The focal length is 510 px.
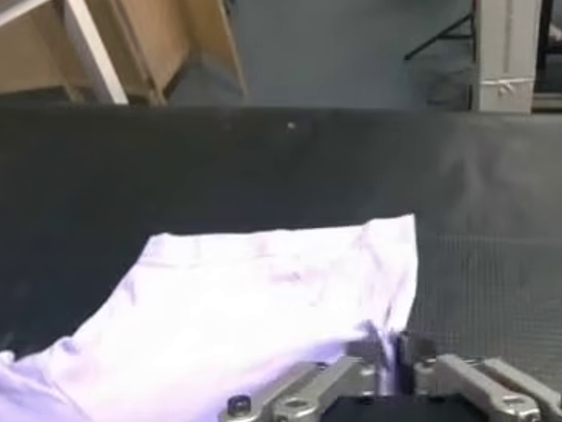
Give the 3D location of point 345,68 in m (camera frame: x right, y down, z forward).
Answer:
(0.286, -0.619, 2.209)

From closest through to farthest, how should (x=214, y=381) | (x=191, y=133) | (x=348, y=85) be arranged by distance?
(x=214, y=381) → (x=191, y=133) → (x=348, y=85)

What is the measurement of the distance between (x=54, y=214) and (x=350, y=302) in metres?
0.217

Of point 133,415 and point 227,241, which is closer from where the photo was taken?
point 133,415

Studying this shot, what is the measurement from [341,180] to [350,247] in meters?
0.061

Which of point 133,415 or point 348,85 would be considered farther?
point 348,85

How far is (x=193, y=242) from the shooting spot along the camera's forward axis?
0.300 meters

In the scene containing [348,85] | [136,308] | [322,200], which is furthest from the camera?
[348,85]

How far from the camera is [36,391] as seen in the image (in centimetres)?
24.1

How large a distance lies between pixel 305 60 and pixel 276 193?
2.135m

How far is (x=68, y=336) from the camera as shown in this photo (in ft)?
0.901

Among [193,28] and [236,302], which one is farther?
[193,28]

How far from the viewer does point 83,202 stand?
1.187 feet

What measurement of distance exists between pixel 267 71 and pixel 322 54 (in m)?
0.271

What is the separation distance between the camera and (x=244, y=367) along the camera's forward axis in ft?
0.837

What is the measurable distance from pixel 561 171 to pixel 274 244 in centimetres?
17.7

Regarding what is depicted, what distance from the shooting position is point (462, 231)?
26.6 cm

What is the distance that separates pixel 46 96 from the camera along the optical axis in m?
2.341

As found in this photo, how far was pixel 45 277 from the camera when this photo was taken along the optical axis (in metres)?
0.313

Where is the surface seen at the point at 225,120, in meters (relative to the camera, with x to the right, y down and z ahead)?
(-0.041, -0.069, 0.407)

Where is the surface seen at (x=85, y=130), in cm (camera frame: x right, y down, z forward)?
(-15.4, -6.4, 43.9)

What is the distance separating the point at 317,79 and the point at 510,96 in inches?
49.31

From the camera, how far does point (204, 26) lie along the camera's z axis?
2.166m
